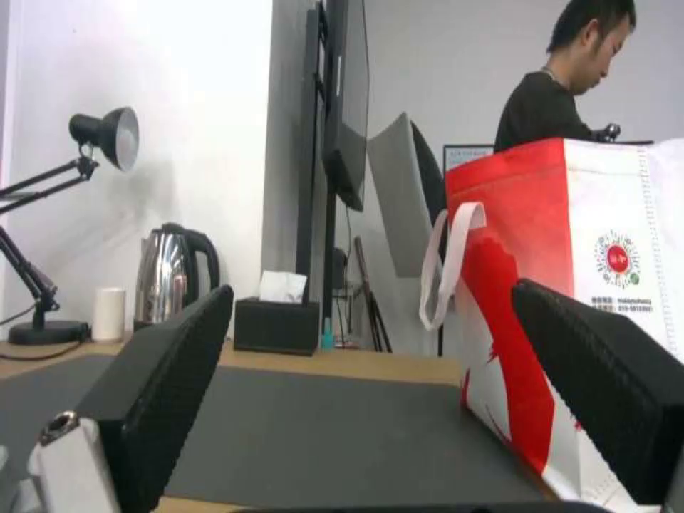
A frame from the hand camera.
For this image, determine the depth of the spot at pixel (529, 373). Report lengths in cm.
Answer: 36 centimeters or so.
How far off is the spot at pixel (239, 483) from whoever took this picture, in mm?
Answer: Somewhere near 353 millimeters.
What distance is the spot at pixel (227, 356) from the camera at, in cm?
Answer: About 81 centimeters from the camera.
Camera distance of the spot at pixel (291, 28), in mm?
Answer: Roughly 1139 millimeters from the viewpoint.
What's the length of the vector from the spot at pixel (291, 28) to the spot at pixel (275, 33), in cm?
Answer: ~14 centimeters
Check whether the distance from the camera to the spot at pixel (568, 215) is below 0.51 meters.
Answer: Yes.
